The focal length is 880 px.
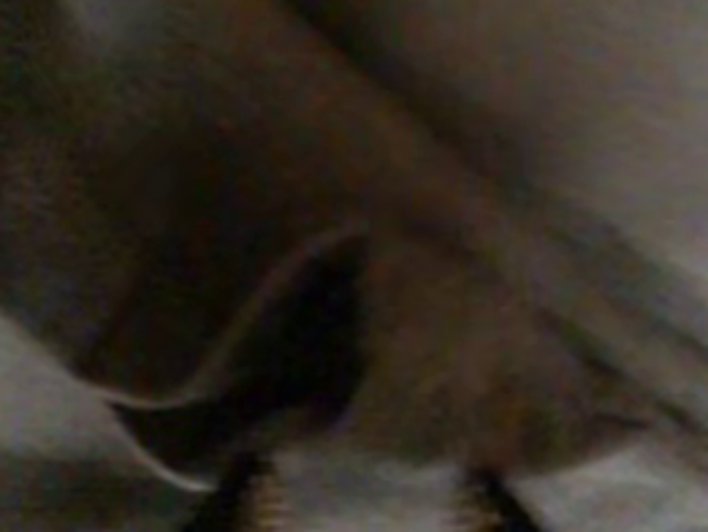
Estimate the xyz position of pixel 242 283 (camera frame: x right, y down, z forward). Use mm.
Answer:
(-13, 2, 108)

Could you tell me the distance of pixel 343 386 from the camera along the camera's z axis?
0.358 ft

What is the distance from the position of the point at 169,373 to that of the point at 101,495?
25 millimetres

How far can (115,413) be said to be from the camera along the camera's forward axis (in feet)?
0.375

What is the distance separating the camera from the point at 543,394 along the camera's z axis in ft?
0.361

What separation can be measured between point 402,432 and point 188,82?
0.162 ft

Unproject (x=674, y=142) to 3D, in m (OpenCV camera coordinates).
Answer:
(0.039, -0.015, 0.106)

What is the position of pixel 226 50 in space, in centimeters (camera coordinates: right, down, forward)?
(-1.4, -2.5, 9.9)

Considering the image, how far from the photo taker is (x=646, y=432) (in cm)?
11.1

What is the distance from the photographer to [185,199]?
0.342ft

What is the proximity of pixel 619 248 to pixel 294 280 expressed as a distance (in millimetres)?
42

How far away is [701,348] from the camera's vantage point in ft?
0.380

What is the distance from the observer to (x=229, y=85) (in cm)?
10.0

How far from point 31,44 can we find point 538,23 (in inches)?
2.25

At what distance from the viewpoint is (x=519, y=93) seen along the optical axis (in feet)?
0.344

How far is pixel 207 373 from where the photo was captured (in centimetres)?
10.9

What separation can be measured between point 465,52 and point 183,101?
3.4cm

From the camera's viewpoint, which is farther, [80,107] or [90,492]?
[90,492]

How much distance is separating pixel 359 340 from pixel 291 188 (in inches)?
0.79
